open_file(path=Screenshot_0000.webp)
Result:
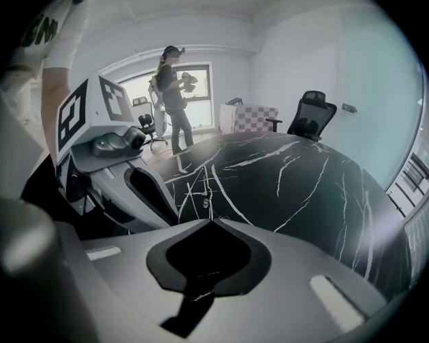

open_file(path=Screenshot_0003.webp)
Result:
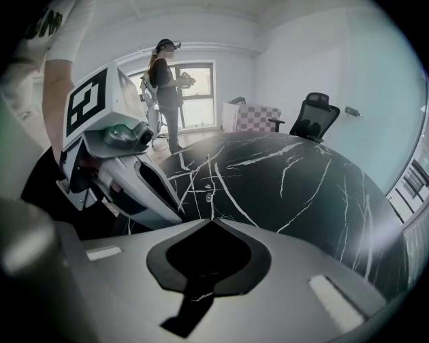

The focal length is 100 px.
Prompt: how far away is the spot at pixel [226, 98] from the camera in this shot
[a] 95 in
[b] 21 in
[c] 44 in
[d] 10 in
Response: [a]

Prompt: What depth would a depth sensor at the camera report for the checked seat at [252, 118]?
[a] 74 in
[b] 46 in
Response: [b]

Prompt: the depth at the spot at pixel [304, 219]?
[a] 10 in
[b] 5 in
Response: [b]

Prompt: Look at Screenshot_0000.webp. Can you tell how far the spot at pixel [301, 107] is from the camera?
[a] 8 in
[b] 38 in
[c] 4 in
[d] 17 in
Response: [b]

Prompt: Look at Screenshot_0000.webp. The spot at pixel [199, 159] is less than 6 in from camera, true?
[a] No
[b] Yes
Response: [a]

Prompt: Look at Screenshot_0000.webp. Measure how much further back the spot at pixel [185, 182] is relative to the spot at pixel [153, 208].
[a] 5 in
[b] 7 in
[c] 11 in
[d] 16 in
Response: [a]

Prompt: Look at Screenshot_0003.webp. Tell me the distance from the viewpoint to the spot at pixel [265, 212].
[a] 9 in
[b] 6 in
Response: [b]

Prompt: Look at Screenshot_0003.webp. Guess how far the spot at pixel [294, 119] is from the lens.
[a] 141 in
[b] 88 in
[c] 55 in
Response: [c]

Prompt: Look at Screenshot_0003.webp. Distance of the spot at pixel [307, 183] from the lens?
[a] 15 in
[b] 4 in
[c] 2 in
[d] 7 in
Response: [d]

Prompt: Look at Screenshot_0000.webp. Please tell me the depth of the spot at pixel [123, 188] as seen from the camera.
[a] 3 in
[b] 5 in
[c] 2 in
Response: [a]

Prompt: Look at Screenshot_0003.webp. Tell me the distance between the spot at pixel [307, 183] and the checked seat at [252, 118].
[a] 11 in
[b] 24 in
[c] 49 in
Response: [c]

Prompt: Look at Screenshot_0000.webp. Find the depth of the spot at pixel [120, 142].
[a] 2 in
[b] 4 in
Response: [b]

